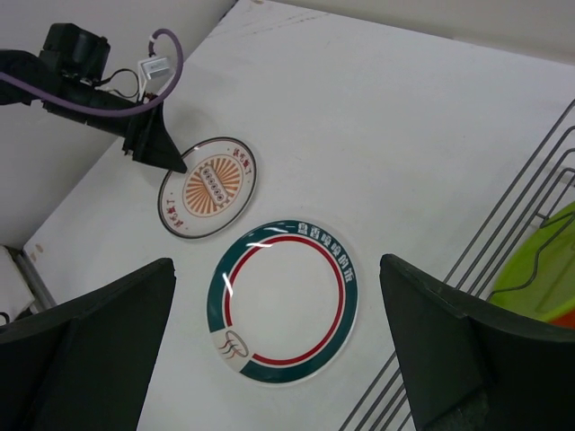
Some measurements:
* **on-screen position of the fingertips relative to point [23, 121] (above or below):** below
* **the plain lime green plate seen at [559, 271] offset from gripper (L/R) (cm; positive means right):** 22.2
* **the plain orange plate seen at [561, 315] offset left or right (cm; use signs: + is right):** 19.0
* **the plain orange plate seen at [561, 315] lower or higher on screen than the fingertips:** lower
